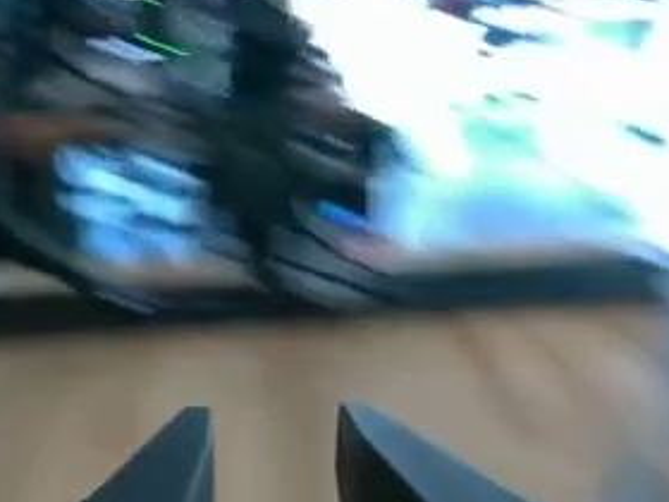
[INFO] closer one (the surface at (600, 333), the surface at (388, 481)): The surface at (388, 481).
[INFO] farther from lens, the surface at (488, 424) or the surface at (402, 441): The surface at (488, 424).
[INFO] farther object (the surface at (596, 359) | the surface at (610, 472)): The surface at (596, 359).
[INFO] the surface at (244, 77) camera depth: 48.6 cm.
